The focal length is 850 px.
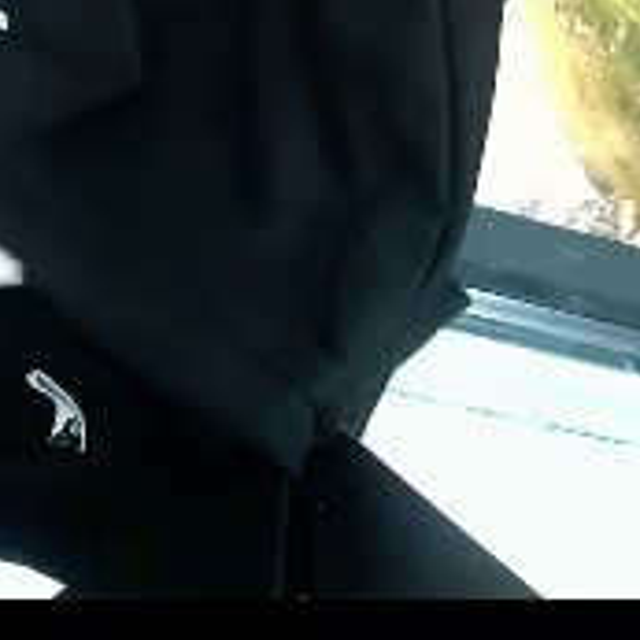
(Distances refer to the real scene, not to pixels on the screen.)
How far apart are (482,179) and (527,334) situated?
8.3 centimetres

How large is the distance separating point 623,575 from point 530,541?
2.35 inches

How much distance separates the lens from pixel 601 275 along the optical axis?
408mm

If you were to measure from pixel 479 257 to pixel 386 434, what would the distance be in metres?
0.10

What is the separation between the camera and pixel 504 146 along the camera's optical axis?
1.242 ft

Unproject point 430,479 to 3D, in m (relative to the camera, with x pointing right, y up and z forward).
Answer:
(0.059, -0.085, 0.451)

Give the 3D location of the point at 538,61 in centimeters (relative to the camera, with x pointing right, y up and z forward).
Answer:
(9.2, 10.9, 36.2)

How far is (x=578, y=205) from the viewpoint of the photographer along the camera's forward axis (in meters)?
0.39

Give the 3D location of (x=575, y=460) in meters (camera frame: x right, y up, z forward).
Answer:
(0.134, -0.074, 0.450)

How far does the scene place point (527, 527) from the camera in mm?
467

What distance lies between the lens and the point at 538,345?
42.1 cm

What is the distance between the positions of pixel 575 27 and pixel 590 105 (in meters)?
0.03

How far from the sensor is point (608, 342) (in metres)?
0.42

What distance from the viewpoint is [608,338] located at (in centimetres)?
42.1

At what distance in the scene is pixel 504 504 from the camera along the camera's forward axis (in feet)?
1.51

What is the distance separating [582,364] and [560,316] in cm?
3.0

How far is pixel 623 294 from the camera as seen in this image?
412 mm

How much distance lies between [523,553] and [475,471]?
0.203 ft
